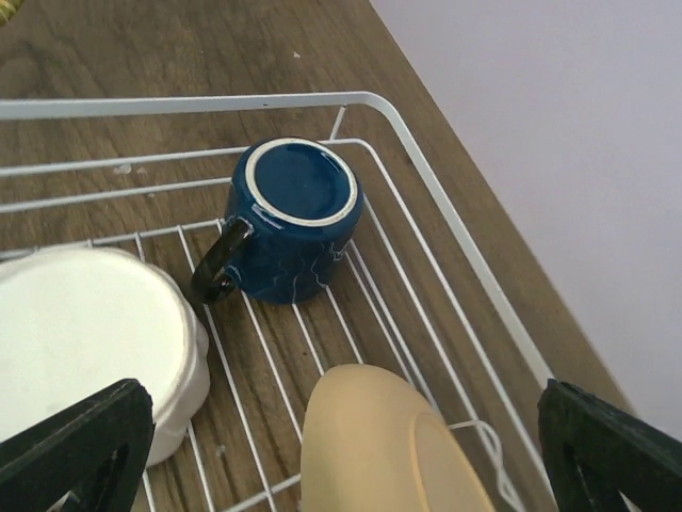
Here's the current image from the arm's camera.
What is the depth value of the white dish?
0.21 metres

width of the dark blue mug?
0.08 metres

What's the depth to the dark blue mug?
0.25 metres

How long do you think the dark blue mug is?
0.11 metres

